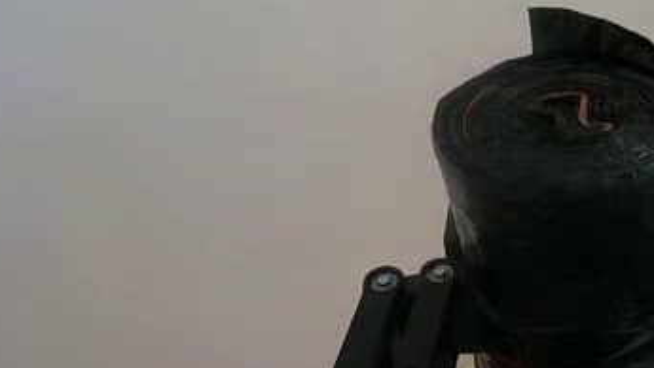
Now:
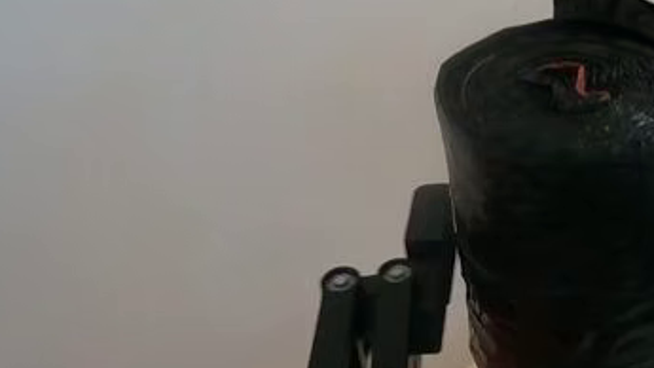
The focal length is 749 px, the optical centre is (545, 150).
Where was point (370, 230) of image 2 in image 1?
[370, 231]
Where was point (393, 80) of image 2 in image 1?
[392, 82]
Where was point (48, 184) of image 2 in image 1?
[49, 186]
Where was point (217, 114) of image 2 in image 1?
[217, 116]
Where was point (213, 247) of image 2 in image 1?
[213, 248]
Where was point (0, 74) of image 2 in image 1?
[2, 77]
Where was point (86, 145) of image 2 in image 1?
[87, 147]
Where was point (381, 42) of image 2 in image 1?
[381, 44]
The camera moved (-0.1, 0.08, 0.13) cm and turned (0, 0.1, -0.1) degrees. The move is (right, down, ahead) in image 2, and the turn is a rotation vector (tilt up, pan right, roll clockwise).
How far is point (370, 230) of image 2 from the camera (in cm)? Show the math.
In image 1: (370, 231)
Lens distortion: small
With the camera's turn undone = (370, 231) rotated by (0, -0.1, 0.1) degrees = (368, 231)
Shift in x = 368 - 370 = -2 px, too small to triangulate
Depth ~ 45.6 cm
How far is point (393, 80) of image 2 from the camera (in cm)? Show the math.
In image 1: (392, 82)
Lens distortion: small
With the camera's turn undone = (392, 82) rotated by (0, -0.1, 0.1) degrees = (391, 82)
Shift in x = 391 - 393 = -2 px, too small to triangulate
Depth ~ 44.1 cm
